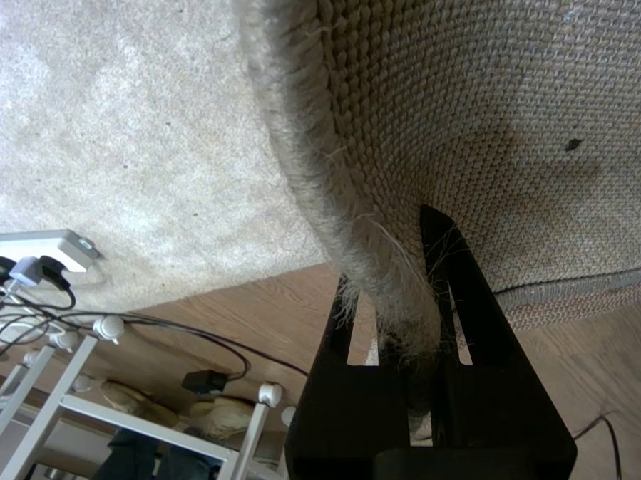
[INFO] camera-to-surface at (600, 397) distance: 66.4 centimeters
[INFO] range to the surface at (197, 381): 112.3 centimeters
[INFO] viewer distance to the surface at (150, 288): 75.2 centimeters
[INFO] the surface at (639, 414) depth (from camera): 67.8 centimeters
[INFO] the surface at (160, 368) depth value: 121.1 centimeters
